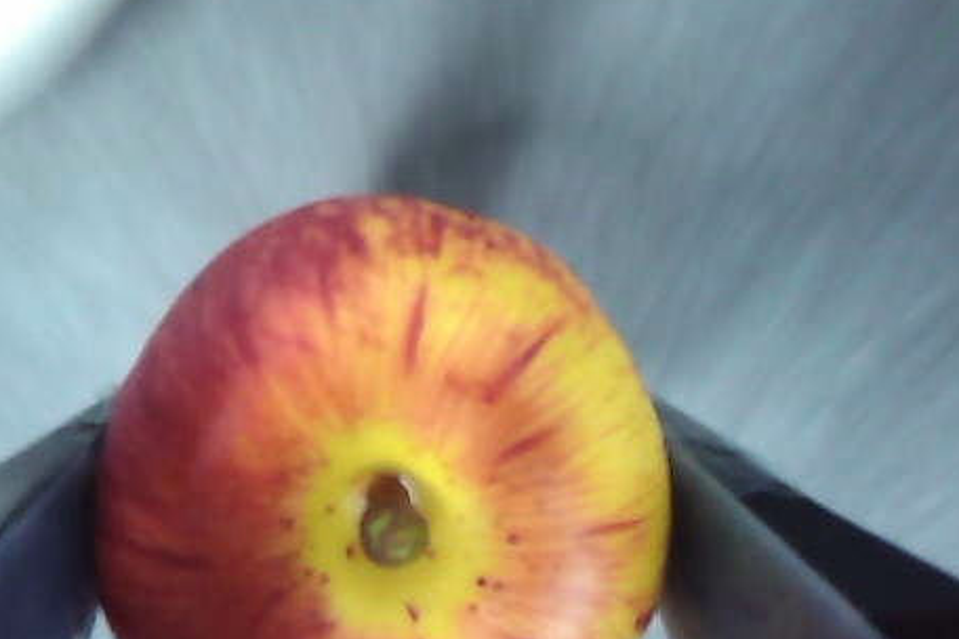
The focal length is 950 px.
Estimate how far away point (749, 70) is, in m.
0.18
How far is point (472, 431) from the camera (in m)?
0.10
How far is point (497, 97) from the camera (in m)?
0.18
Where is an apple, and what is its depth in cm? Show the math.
Position in the image: (385, 440)
Endpoints: (99, 469), (667, 469)
Size in pixels = 667 - 99 = 568 px
True size ≈ 6.3 cm
Distance from the camera = focal length × true size / size in pixels = 950 × 6.3 / 568 = 10.5 cm
